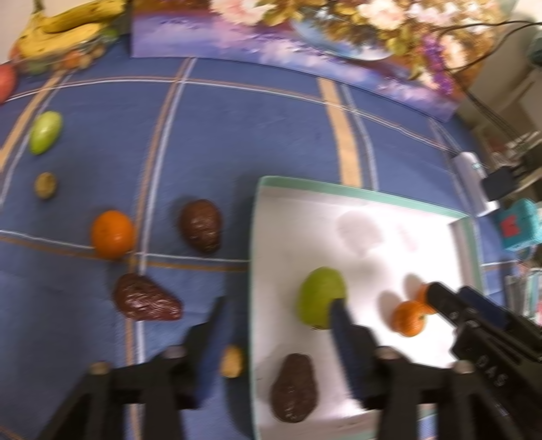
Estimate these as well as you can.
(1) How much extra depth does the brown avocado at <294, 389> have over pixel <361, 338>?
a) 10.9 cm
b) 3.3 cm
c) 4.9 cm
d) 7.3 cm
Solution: d)
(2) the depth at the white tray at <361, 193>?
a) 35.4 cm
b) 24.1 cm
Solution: b)
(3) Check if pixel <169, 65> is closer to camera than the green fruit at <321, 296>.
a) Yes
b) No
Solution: b)
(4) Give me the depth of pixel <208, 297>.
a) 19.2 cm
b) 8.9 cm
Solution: a)
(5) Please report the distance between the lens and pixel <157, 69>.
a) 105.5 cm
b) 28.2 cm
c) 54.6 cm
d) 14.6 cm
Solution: b)
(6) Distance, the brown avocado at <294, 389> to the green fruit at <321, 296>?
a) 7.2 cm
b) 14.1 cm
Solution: a)
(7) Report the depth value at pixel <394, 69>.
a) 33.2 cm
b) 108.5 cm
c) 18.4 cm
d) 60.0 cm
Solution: a)
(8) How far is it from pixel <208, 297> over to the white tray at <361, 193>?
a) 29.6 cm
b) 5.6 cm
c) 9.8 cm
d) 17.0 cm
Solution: d)
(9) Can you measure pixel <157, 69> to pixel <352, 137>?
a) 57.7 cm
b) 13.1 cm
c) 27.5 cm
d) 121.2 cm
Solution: c)
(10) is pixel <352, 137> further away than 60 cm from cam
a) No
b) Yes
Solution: a)
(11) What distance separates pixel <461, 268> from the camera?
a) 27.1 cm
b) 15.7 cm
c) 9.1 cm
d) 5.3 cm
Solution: a)
